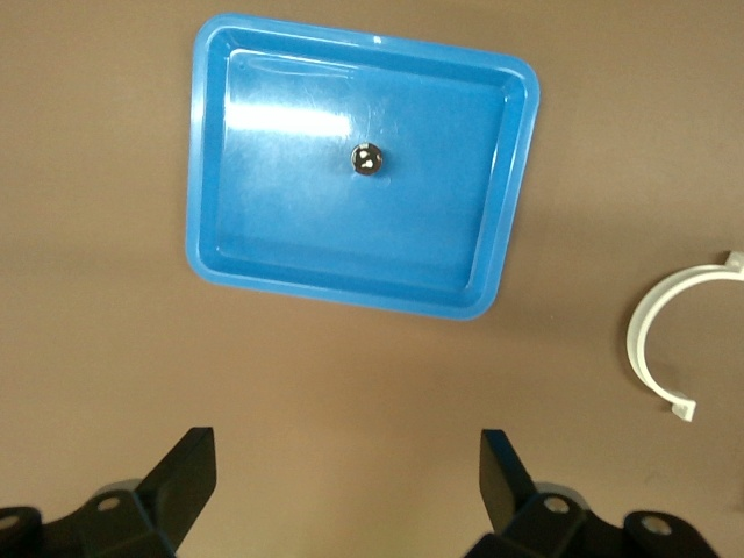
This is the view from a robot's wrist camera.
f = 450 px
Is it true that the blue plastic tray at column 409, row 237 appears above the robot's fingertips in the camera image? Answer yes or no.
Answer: Yes.
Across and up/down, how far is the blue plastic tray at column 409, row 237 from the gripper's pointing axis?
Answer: Right: 4.7 centimeters; up: 8.4 centimeters.
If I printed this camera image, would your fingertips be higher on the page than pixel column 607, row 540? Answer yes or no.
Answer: Yes.
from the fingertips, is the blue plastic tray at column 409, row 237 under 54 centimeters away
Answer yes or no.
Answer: Yes.
